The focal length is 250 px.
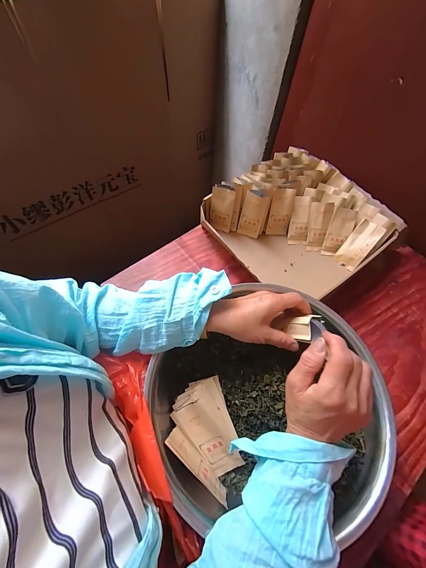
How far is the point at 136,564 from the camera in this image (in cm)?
19.5

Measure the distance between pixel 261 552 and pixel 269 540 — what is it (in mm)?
11

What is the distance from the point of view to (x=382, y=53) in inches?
20.13

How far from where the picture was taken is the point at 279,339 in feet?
1.118

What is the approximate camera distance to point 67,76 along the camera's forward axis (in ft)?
2.153

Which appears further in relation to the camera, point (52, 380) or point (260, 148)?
point (260, 148)

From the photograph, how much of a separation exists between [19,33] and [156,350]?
694 mm

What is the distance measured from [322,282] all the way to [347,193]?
0.208 metres

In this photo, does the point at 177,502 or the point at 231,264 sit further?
the point at 231,264

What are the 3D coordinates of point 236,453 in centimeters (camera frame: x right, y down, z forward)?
(3.3, 24.1, 35.6)

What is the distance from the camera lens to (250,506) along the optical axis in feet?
0.842

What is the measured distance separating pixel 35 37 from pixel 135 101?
277 mm

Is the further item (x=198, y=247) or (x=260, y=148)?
(x=260, y=148)

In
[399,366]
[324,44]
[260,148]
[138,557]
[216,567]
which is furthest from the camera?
[260,148]

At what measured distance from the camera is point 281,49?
57.9cm

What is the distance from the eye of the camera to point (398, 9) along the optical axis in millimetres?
457

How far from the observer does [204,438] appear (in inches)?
14.34

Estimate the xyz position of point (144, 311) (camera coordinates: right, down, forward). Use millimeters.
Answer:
(-94, 38, 343)

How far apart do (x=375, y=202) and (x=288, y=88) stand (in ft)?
1.173

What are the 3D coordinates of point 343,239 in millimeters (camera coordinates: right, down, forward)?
(294, -101, 564)

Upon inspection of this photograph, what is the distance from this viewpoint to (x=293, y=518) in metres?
0.241

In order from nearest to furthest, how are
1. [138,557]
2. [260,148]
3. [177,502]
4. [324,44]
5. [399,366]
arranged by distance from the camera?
[138,557]
[177,502]
[399,366]
[324,44]
[260,148]

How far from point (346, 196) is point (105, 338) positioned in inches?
22.09
